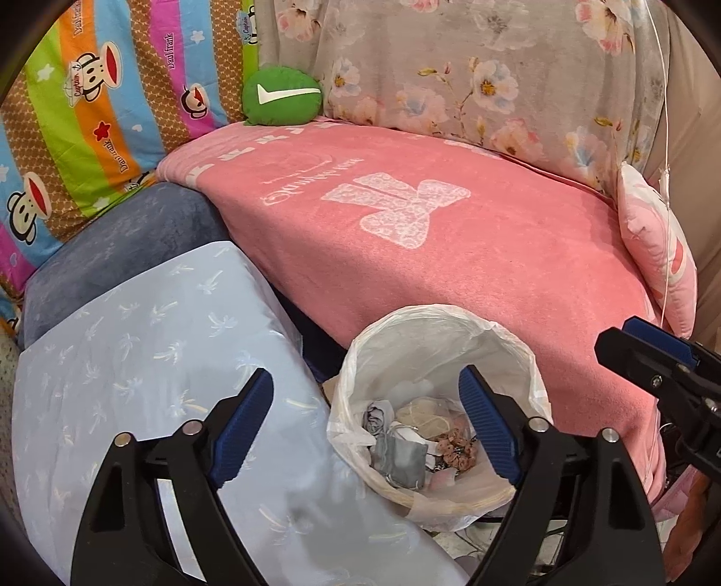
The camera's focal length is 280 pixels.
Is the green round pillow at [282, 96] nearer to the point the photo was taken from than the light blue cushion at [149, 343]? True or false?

false

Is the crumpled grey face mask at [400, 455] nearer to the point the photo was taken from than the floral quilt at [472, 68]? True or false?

true

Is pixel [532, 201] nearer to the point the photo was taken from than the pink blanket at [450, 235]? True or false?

false

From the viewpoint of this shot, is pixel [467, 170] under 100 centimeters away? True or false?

true

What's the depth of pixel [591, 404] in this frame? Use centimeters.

About 27.0 centimeters.

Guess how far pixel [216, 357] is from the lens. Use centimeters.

That's 30.3 centimeters.

